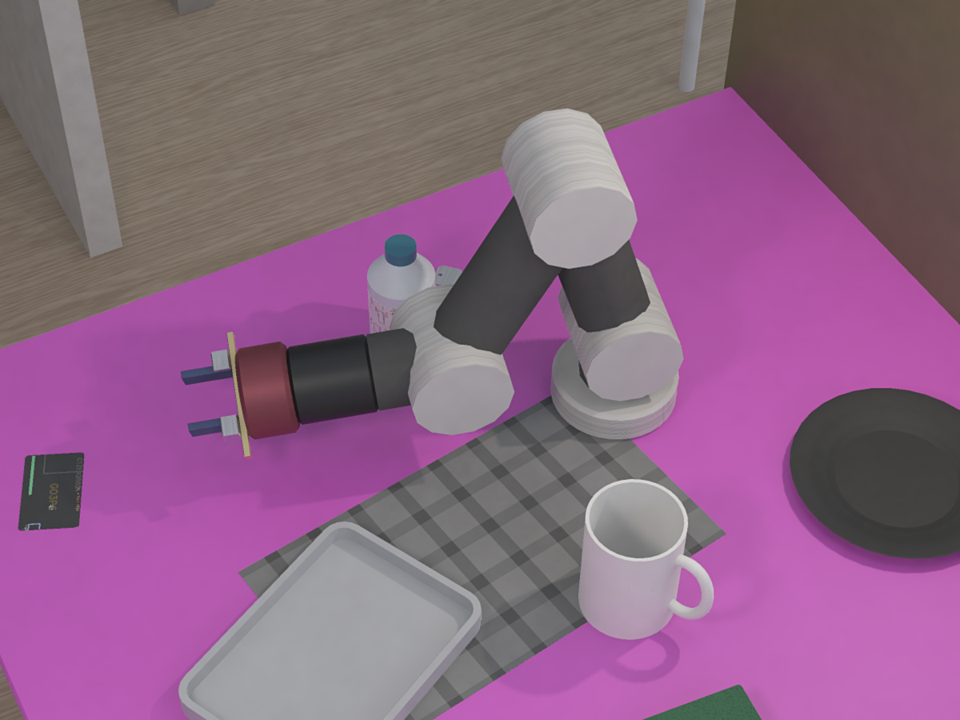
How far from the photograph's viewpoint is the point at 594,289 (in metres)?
1.617

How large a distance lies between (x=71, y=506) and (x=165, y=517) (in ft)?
0.282

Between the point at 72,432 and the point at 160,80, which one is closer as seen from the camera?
the point at 72,432

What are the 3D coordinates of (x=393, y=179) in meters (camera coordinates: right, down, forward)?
(-0.146, -0.304, 3.150)

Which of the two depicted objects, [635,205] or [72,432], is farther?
[635,205]

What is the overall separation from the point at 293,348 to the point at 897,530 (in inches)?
22.10

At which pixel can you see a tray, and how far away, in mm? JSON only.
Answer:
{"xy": [336, 638], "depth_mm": 1592}

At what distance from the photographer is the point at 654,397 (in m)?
1.735

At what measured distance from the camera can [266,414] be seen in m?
1.618

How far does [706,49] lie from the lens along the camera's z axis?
11.123 feet

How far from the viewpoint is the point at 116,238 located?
9.878ft

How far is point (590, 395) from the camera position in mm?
1735

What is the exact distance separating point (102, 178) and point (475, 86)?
734 millimetres

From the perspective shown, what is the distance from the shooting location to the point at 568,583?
163.6 cm

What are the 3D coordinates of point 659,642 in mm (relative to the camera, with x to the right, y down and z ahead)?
(153, 241, 1598)

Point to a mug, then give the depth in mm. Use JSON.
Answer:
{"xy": [631, 583], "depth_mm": 1537}

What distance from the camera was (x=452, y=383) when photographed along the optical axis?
160.9 centimetres

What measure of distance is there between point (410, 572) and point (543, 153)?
1.262 ft
